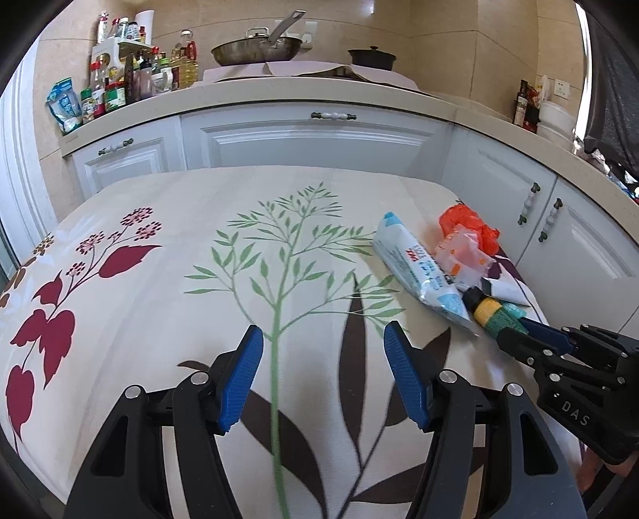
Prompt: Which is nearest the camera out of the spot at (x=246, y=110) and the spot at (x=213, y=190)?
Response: The spot at (x=213, y=190).

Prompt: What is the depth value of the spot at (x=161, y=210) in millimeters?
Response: ~286 mm.

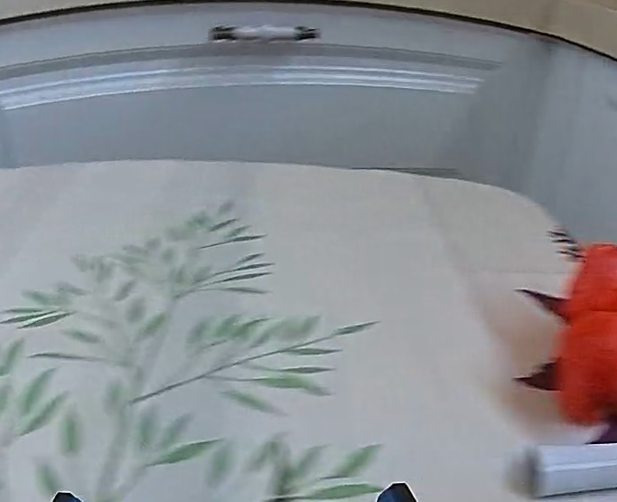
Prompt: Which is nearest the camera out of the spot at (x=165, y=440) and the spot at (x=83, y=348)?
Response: The spot at (x=165, y=440).

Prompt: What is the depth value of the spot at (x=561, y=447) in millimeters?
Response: ~200 mm.

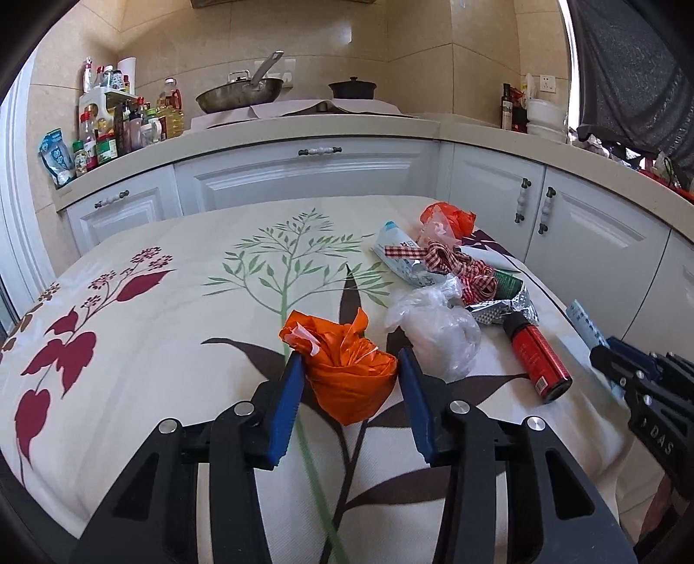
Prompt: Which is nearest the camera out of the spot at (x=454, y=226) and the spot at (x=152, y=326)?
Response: The spot at (x=152, y=326).

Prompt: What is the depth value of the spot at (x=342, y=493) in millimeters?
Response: ~95 mm.

